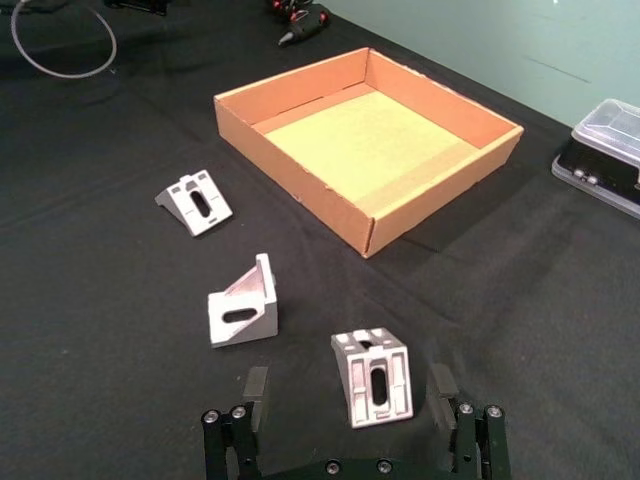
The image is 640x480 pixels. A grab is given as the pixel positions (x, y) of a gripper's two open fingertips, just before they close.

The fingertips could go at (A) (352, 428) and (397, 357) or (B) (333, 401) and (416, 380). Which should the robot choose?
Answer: B

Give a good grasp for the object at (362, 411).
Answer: [[322, 379], [416, 363]]

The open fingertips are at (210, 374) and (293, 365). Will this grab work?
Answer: No

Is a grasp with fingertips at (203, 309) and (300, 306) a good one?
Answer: Yes

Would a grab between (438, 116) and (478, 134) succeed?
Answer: No

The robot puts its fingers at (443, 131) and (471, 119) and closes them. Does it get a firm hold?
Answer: Yes

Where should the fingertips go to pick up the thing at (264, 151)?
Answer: [[395, 193], [438, 241]]

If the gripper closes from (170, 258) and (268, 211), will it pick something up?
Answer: No

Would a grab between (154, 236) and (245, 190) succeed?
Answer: Yes

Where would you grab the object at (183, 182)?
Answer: [[161, 222], [223, 187]]

